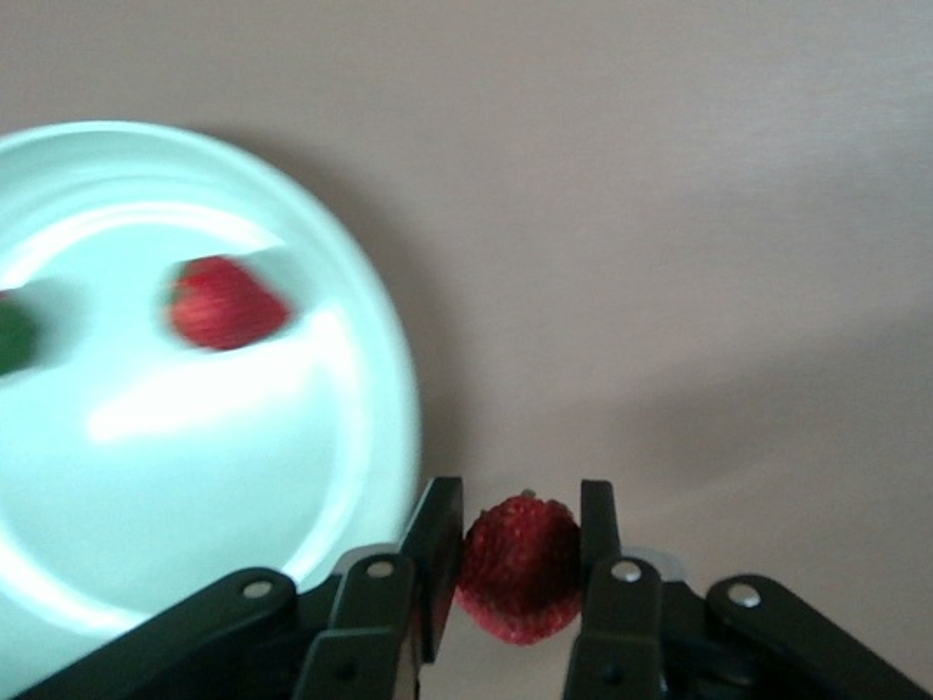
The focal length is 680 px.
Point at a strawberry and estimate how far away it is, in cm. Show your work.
Position in the image: (519, 569)
Edge pixels: (509, 642), (536, 496)
Span in the image = sqrt((536 - 509)**2 + (642 - 496)**2) = 148 px
Real span ~ 3.3 cm
Depth = focal length * real span / span in the image = 680 * 3.3 / 148 = 15.2 cm
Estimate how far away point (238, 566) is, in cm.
23.2
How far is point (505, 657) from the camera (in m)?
0.234
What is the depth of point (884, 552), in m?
0.229
